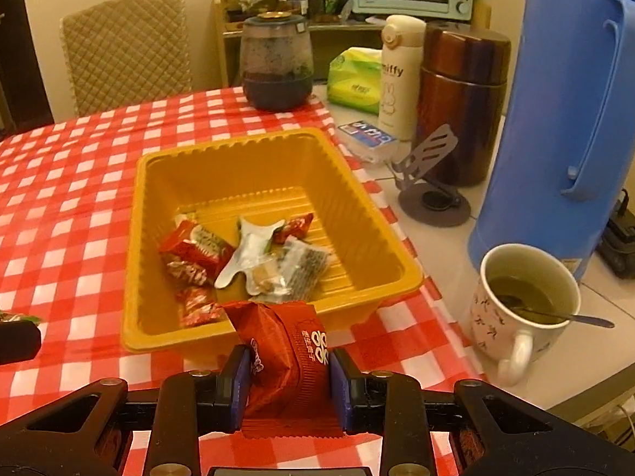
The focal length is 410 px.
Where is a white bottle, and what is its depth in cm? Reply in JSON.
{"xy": [403, 32], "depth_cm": 47.1}
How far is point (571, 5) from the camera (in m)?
0.184
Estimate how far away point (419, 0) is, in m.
1.113
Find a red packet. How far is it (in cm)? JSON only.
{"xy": [288, 399], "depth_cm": 12.3}
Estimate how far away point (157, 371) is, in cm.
30.5
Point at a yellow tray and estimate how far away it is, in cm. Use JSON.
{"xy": [267, 177], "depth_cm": 47.5}
